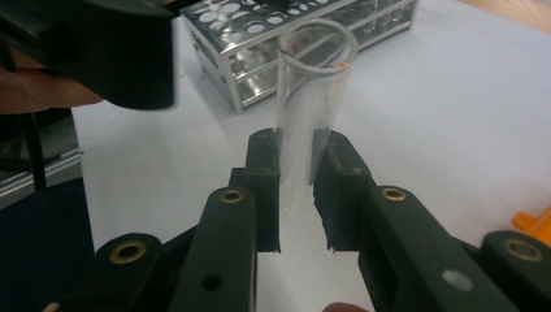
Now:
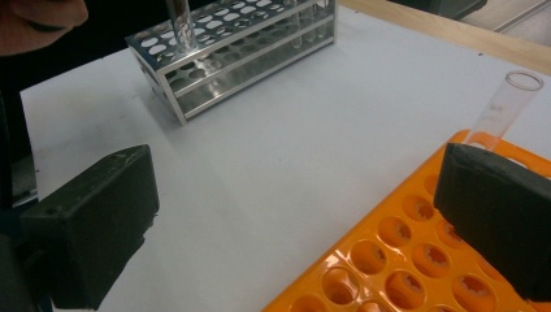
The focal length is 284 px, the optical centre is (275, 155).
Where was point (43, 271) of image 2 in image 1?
on the gripper
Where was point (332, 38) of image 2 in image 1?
[408, 23]
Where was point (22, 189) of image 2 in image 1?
[53, 152]
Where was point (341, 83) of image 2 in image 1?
[420, 79]
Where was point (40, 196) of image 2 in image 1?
[87, 182]
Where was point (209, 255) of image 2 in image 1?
[277, 274]
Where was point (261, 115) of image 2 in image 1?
hidden
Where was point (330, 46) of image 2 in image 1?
[405, 32]
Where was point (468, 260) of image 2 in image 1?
out of view
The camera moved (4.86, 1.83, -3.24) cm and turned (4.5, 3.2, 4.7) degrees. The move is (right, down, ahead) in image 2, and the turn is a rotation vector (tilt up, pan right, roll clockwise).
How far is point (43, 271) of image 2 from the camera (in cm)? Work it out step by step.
Match in image 1: it moves with the camera, so can't triangulate
Estimated depth ≈ 5.6 cm
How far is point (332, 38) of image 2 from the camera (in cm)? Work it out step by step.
Match in image 1: (408, 23)
Lens distortion: small
Corrected for the turn = (408, 23) rotated by (-4.5, -3.2, -4.7) degrees = (375, 43)
Disparity in x = 375 − 332 = 43 px
Pixels from centre = 375 − 275 = 100 px
Depth = (focal length × move right − pixels from centre × move ahead) / disparity = (284 × 4.86 − 100 × (-3.24)) / 43 = (1380.24 − (-324)) / 43 = 1704.24 / 43 = 39.6 cm
